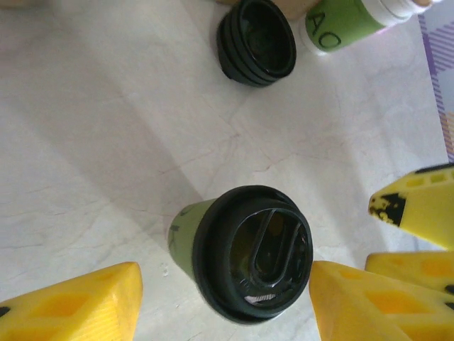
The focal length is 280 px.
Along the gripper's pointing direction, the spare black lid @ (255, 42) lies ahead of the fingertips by 26 cm.
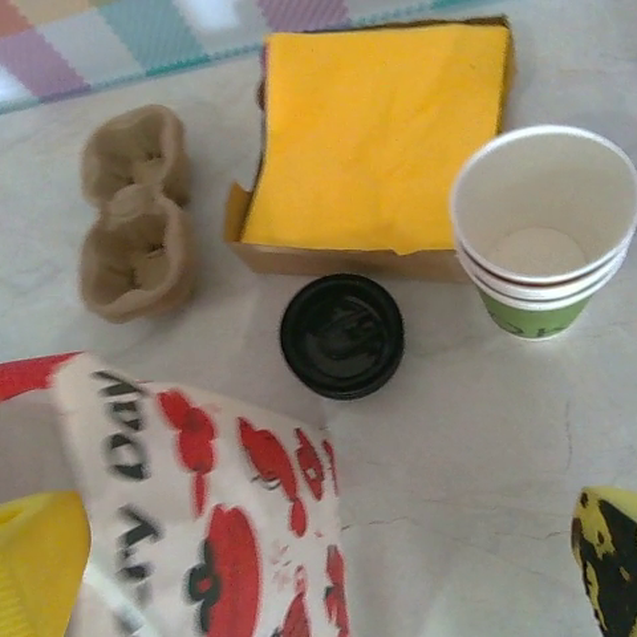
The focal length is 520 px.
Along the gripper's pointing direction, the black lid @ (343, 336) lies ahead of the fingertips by 28 cm.
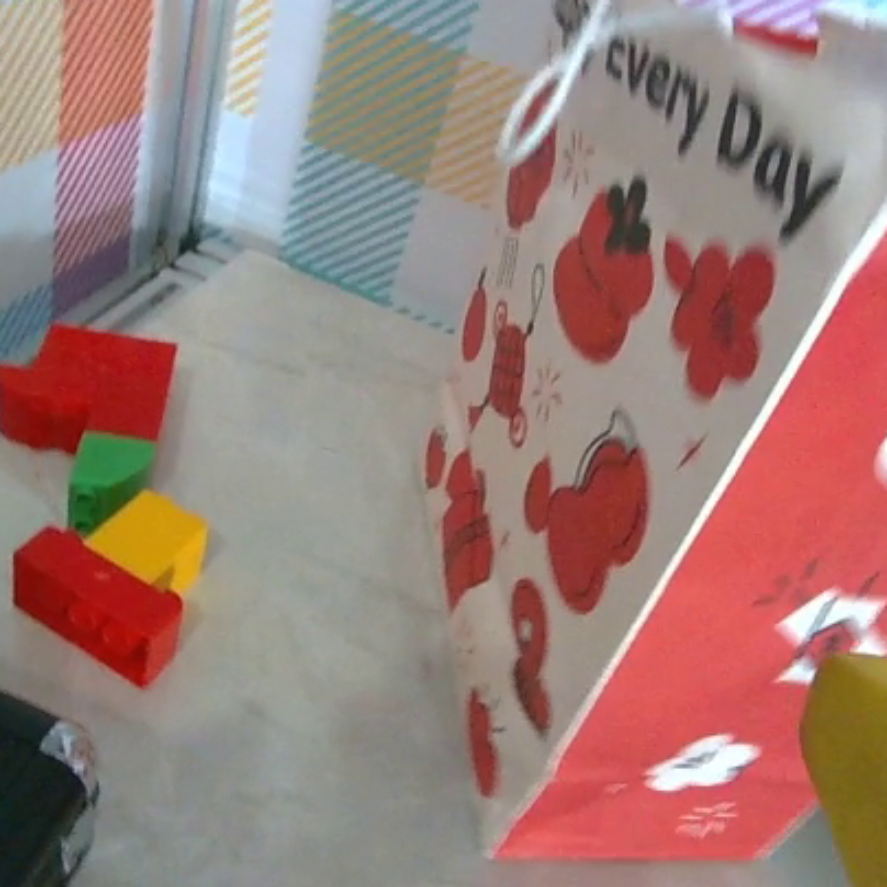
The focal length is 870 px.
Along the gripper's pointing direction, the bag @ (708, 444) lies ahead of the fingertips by 11 cm.
